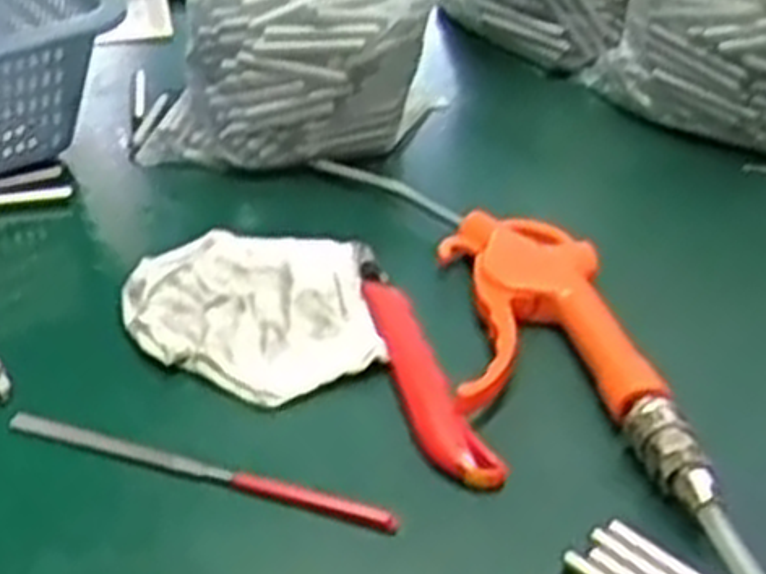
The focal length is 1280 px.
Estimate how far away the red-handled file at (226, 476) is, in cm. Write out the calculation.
Edges: (12, 418), (399, 524)
Actual size ≈ 15.6 cm
Size in pixels = sqrt((399 - 12)^2 + (524 - 418)^2) = 401 px
Distance from the camera = focal length * actual size / size in pixels = 1280 * 15.6 / 401 = 49.8 cm
